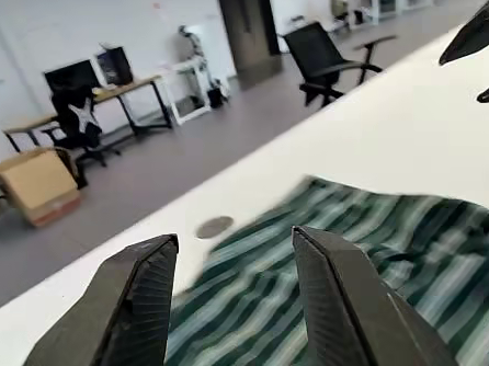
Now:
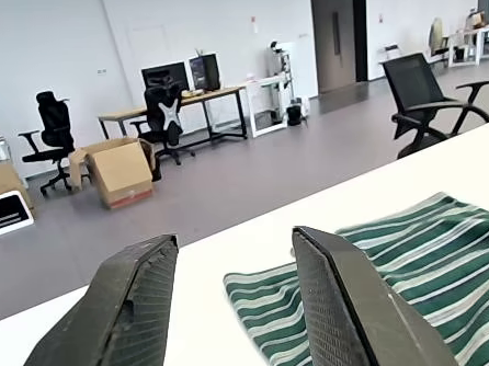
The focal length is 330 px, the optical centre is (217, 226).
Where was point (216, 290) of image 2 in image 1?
hidden
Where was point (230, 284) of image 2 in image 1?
hidden
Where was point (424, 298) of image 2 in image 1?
hidden
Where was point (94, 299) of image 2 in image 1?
on the gripper
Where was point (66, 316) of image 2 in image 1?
on the gripper
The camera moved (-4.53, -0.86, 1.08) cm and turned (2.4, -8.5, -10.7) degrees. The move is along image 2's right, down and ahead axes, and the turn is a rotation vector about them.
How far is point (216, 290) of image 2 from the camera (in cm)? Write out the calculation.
In image 1: hidden, so can't triangulate
Depth by eye ~ 40.4 cm
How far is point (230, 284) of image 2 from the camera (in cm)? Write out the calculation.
In image 1: hidden, so can't triangulate
Depth by eye ~ 40.6 cm
